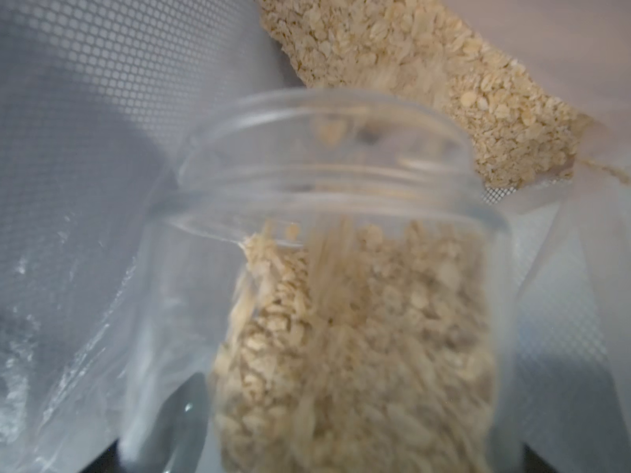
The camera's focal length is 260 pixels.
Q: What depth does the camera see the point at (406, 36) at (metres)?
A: 0.130
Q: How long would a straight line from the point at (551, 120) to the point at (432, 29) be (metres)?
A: 0.076
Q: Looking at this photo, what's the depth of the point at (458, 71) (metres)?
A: 0.137
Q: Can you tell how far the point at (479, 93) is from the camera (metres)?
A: 0.140
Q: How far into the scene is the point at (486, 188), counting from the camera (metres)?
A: 0.178
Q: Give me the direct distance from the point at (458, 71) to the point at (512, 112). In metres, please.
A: 0.036
